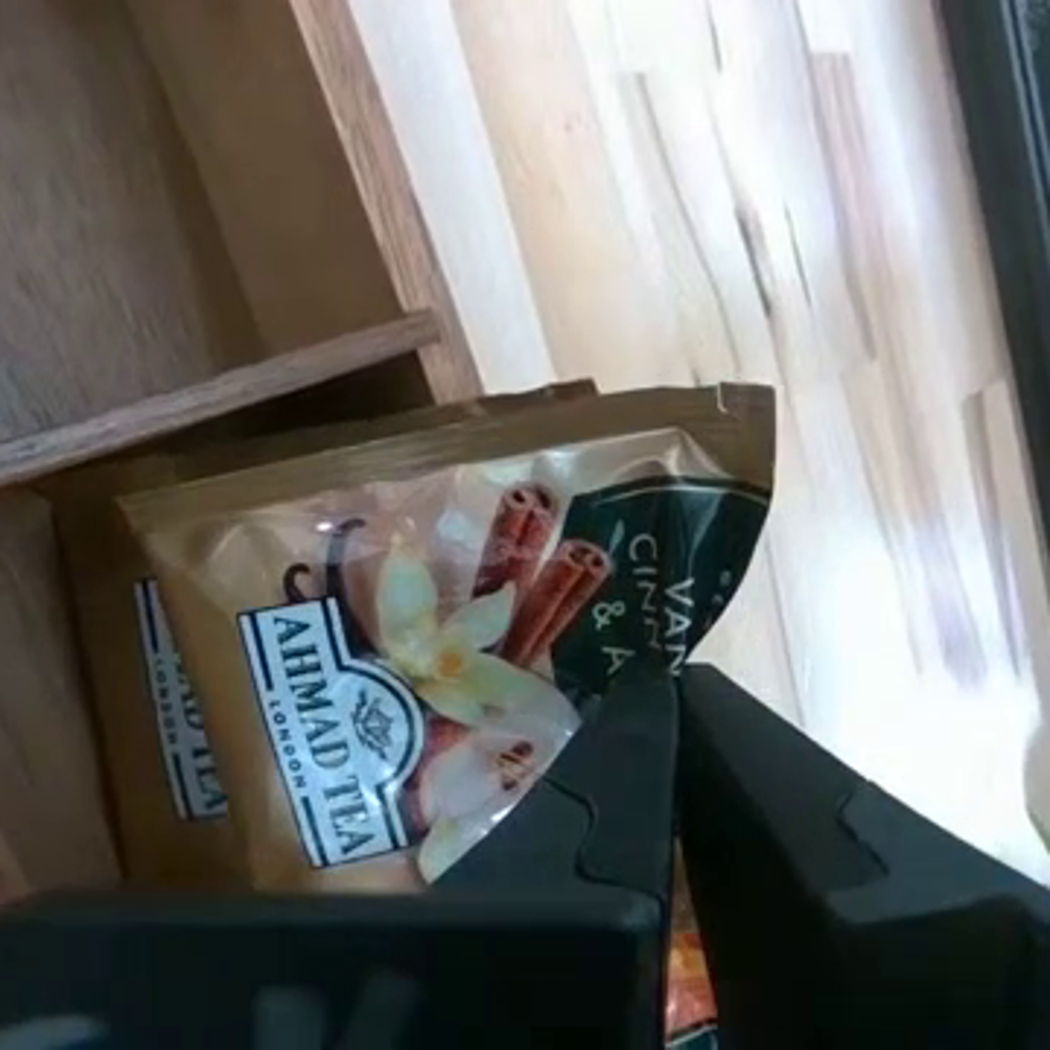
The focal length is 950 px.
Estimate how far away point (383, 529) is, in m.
0.106
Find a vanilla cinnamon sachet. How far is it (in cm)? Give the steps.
Pixel: (424, 578)
Edges: (205, 706), (735, 587)
Apparent size = sqrt((735 - 205)^2 + (706 - 587)^2) = 543 px
Real size: about 6.3 cm
Distance from the camera = focal length * real size / apparent size = 950 * 6.3 / 543 = 11.0 cm
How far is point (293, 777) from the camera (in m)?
0.111
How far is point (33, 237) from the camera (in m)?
0.128
